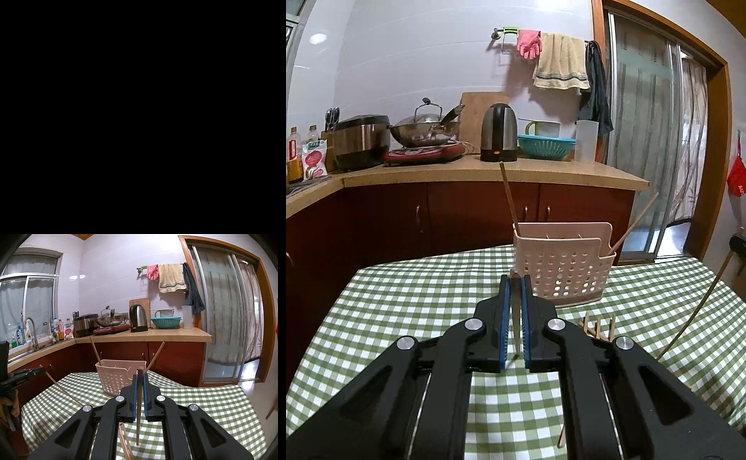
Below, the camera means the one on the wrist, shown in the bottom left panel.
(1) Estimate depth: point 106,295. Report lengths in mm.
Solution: 1276 mm
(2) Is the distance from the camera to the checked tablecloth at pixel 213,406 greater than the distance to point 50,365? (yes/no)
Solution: No
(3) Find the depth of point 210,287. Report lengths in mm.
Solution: 1025 mm
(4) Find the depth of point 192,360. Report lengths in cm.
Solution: 62.5 cm
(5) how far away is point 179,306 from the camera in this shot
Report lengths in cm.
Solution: 103.9 cm
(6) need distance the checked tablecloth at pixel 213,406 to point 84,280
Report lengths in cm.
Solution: 210.0 cm
